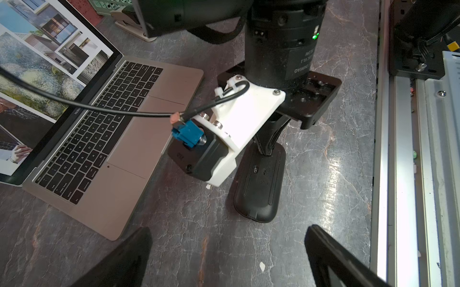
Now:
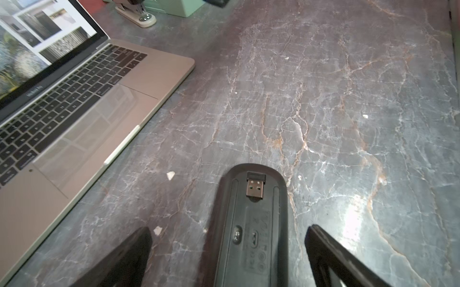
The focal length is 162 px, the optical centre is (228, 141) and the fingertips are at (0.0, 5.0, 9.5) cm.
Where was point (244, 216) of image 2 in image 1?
[259, 162]
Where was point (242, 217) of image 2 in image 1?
[258, 163]
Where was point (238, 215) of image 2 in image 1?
[256, 161]
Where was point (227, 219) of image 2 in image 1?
[250, 163]
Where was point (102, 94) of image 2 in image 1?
[138, 105]
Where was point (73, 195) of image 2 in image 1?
[147, 177]
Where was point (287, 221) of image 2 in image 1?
[283, 168]
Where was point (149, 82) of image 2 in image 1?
[173, 92]
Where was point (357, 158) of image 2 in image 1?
[319, 127]
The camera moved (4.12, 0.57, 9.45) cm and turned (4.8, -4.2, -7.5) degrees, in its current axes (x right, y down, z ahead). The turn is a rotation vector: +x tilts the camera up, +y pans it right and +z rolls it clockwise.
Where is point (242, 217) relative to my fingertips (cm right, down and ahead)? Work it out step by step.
Match in image 1: (258, 163)
Lens distortion: small, but non-square pixels can throw off triangulation
Estimated depth ≈ 11.7 cm
Right of the camera ≈ 1.0 cm
Down from the camera ≈ 5.1 cm
From the fingertips = (right, down, depth) - fingertips = (1.0, 5.1, 11.7) - (0.0, 5.0, 9.5) = (1.0, 0.1, 2.2) cm
Would the fingertips close on that exact spot? no
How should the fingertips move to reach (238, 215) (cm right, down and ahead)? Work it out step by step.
Match in image 1: (256, 161)
Lens distortion: small, but non-square pixels can throw off triangulation
Estimated depth ≈ 11.8 cm
Right of the camera ≈ 0.8 cm
Down from the camera ≈ 5.0 cm
From the fingertips = (right, down, depth) - fingertips = (0.8, 5.0, 11.8) - (0.0, 5.0, 9.5) = (0.8, 0.0, 2.3) cm
Would the fingertips close on that exact spot? no
